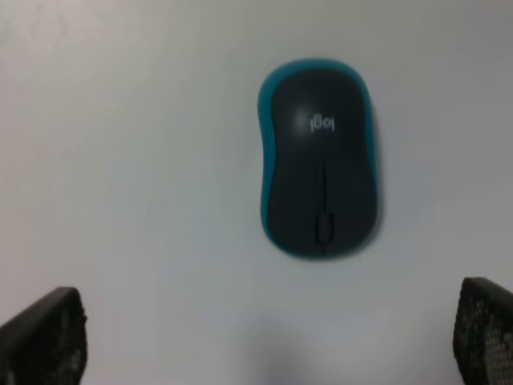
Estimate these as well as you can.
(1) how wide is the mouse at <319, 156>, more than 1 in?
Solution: Yes.
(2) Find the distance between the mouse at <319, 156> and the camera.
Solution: I'd estimate 21.4 cm.
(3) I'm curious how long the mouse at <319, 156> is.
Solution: I'd say 9.4 cm.
